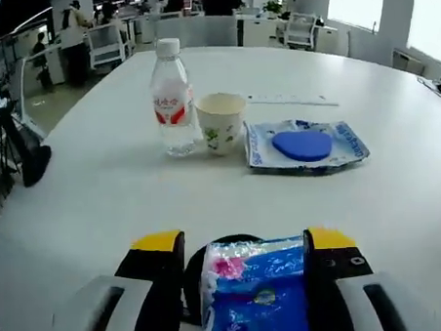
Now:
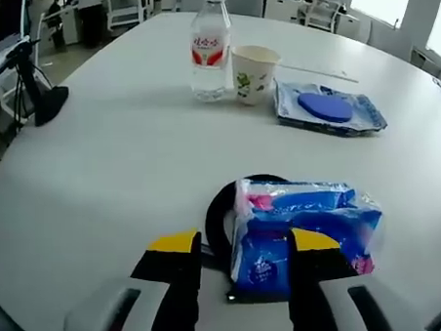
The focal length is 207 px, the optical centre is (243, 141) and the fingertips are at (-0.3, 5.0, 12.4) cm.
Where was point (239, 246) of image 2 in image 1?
[209, 311]
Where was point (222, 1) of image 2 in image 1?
[176, 56]
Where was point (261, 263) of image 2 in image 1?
[231, 324]
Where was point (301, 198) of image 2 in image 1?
[272, 258]
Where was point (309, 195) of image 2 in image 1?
[280, 253]
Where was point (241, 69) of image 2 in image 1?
[206, 124]
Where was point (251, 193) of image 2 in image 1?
[220, 258]
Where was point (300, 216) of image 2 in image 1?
[264, 282]
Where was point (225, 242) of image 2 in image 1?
[200, 303]
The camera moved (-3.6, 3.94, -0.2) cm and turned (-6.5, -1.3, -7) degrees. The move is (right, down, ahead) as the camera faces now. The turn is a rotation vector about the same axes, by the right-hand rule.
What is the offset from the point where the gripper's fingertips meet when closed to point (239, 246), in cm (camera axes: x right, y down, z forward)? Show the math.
In image 1: (209, 311)
Lens distortion: too large to triangulate
Depth by eye ≈ 13.6 cm
Right of the camera ≈ -0.3 cm
Down from the camera ≈ 7.6 cm
From the fingertips = (right, down, depth) − fingertips = (-0.3, 7.6, 13.6) − (-0.3, 5.0, 12.4) = (0.0, 2.6, 1.2) cm
If I closed now, would that point be between the fingertips? no
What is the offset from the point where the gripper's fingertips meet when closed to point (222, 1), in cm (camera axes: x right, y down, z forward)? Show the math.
In image 1: (176, 56)
Lens distortion: too large to triangulate
Depth by eye ≈ 22.4 cm
Right of the camera ≈ -2.7 cm
Down from the camera ≈ -18.2 cm
From the fingertips = (right, down, depth) − fingertips = (-2.7, -18.2, 22.4) − (-0.3, 5.0, 12.4) = (-2.4, -23.2, 10.0) cm
If I closed now, would that point be between the fingertips? no
